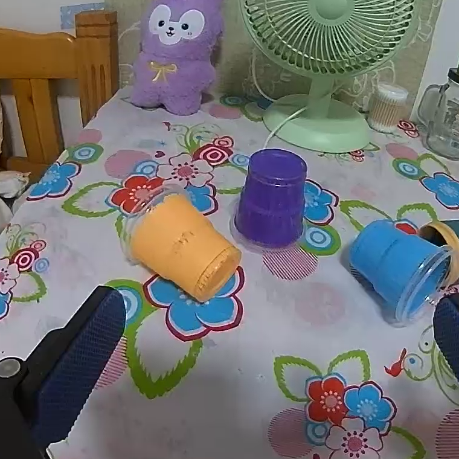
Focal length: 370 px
Question: If I'm looking into the lens and want the blue cup at 401,267 moved next to the purple cup at 267,220, do I move it to my left or right?
Answer: right

Question: Answer false or true: the orange cup at 170,237 is to the left of the purple cup at 267,220.
Answer: true

Question: Between the blue cup at 401,267 and the image centre, which has the smaller pixel x-coordinate, the object or the centre?
Answer: the centre

